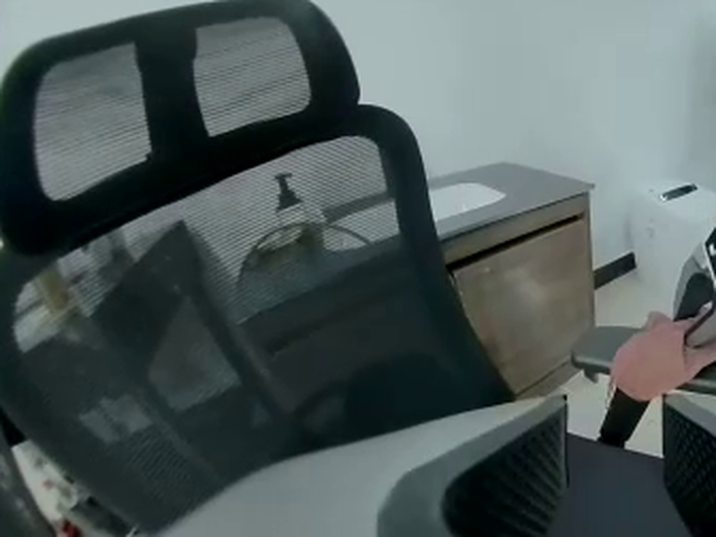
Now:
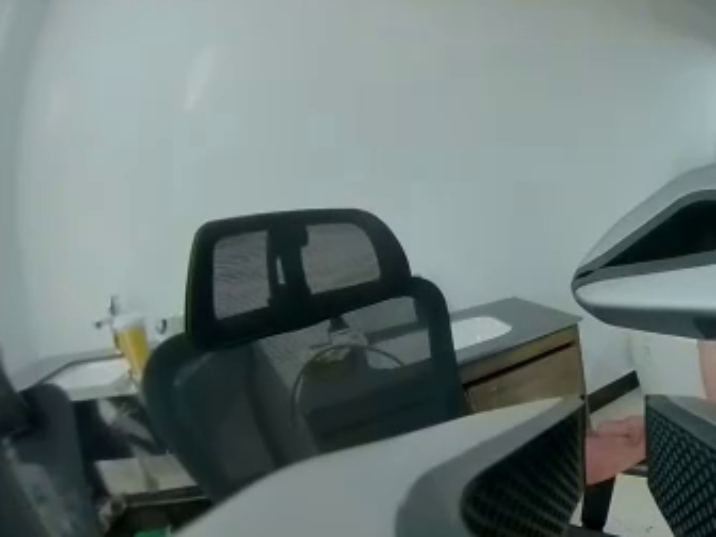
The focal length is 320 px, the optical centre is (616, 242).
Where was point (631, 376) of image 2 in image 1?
[629, 257]
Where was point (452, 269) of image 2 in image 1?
[435, 124]
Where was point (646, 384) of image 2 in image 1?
[645, 269]
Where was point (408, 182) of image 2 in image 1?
[373, 17]
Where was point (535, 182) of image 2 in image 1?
[535, 23]
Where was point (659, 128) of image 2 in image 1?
out of view
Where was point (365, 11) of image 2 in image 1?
out of view
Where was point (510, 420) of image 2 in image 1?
on the gripper
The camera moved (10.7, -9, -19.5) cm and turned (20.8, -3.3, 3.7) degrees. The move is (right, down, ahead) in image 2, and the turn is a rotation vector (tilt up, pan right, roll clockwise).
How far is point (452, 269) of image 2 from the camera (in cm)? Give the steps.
Same point in image 1: (435, 124)
Lens distortion: too large to triangulate
Depth by eye ≈ 124.5 cm
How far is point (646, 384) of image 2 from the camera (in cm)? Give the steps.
Same point in image 1: (645, 269)
Lens distortion: too large to triangulate
Depth by eye ≈ 171.8 cm
